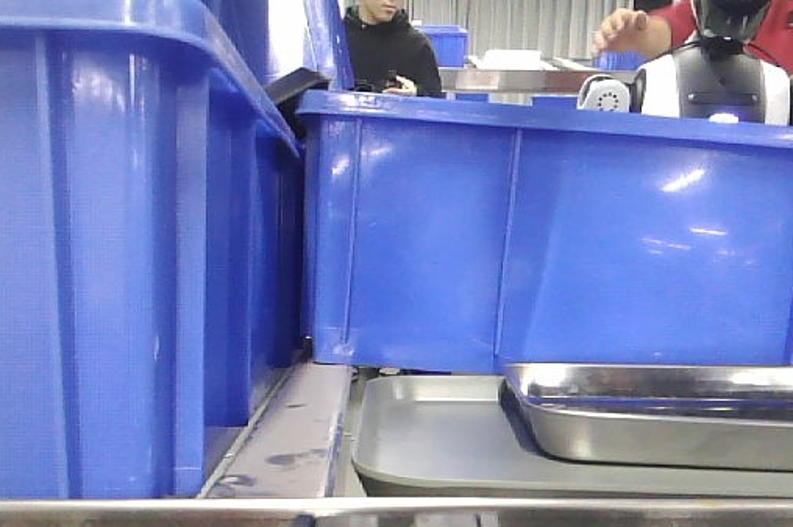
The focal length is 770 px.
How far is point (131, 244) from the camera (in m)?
0.231
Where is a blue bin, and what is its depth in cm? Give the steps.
Location: (486, 234)
Opposite edges: (594, 360), (606, 113)
Size in pixels = √((606 - 594)² + (360 - 113)²) = 247 px
Physical size ≈ 16.1 cm
Depth = focal length · physical size / size in pixels = 770 · 16.1 / 247 = 50.2 cm
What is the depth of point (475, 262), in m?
0.505
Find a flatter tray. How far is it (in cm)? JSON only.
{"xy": [670, 424], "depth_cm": 35.2}
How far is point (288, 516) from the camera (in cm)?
25.4
